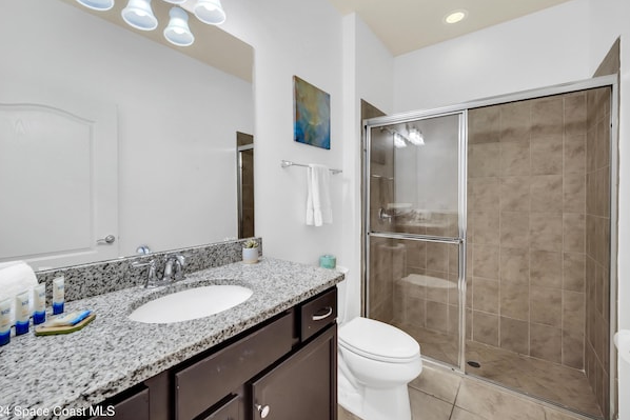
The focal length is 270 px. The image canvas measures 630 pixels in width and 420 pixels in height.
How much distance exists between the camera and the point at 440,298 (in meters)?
2.27

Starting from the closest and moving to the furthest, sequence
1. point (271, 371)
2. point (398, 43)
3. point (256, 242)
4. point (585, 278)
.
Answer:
point (271, 371), point (256, 242), point (585, 278), point (398, 43)

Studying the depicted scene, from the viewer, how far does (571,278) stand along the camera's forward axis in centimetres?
206

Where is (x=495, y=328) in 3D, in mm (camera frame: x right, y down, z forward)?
(1534, 1013, 2331)

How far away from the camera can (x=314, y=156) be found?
180 centimetres

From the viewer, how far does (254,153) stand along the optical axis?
1.39 metres

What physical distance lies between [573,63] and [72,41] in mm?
2923

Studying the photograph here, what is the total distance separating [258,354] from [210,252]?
58 centimetres

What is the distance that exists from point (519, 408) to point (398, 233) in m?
1.27

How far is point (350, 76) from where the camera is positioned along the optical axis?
2.06 metres

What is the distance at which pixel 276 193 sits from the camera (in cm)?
152

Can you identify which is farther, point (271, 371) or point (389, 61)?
point (389, 61)

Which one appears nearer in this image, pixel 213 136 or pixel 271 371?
pixel 271 371

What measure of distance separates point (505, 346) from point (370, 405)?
149cm

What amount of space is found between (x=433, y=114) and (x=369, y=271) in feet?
4.29

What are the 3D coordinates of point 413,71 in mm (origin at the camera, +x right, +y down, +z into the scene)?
(940, -1337, 2575)

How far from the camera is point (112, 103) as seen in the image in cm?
91

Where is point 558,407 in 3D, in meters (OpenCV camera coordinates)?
(1.43, 1.16, 1.62)

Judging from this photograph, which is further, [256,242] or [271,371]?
[256,242]

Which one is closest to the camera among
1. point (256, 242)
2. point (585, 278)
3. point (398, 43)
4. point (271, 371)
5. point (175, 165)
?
point (271, 371)

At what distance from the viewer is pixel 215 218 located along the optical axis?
4.12 feet

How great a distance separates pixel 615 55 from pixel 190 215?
2.31 meters

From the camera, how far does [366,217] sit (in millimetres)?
2221
